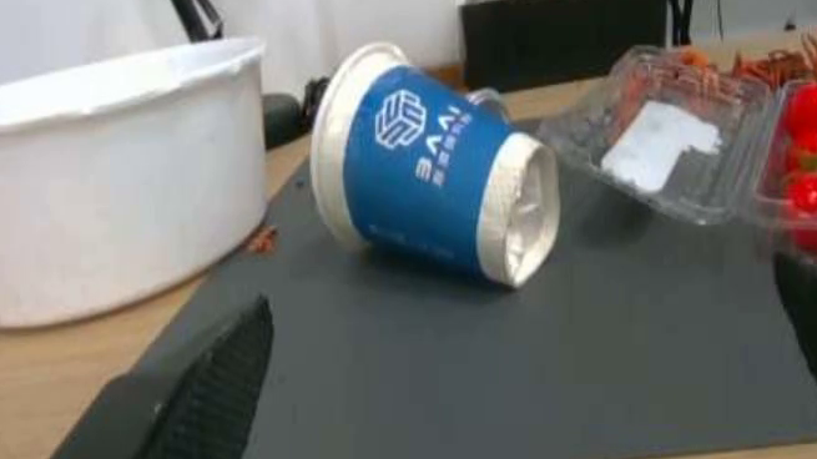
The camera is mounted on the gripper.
- What length does the blue cup have?
- approximately 0.131 metres
